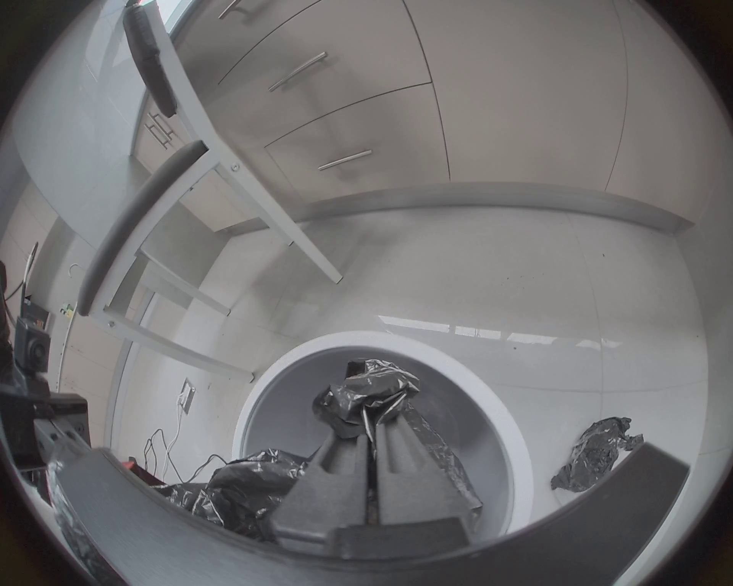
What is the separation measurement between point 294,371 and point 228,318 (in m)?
0.683

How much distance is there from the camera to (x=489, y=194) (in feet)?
1.445

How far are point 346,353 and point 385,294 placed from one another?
0.315 metres

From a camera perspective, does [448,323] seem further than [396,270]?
No

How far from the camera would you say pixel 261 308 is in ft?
1.983

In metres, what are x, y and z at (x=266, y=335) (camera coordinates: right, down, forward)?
(-0.295, 0.125, 0.535)

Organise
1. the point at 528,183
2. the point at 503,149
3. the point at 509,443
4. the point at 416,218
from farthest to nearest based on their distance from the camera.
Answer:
1. the point at 416,218
2. the point at 528,183
3. the point at 503,149
4. the point at 509,443

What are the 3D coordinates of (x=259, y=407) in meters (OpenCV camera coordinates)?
(-0.099, 0.106, 0.152)

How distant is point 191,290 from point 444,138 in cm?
84.7

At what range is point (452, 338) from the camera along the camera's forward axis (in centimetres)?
34.9

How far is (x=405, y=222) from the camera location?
55.2cm

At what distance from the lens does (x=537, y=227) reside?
0.383 metres

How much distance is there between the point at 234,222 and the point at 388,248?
0.800 m

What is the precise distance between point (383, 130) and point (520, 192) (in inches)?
14.64

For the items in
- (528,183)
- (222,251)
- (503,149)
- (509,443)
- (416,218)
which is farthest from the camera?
(222,251)

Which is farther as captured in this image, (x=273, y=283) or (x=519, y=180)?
(x=273, y=283)

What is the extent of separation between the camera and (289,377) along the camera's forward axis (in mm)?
161

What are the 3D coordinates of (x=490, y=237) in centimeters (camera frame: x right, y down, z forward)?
(30.1, -13.5, 42.1)

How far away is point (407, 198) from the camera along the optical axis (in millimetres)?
554

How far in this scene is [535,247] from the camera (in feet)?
1.191

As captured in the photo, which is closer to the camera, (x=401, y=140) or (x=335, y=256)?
(x=401, y=140)

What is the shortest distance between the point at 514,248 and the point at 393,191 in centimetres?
36.2

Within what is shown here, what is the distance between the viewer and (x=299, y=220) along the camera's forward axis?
31.37 inches
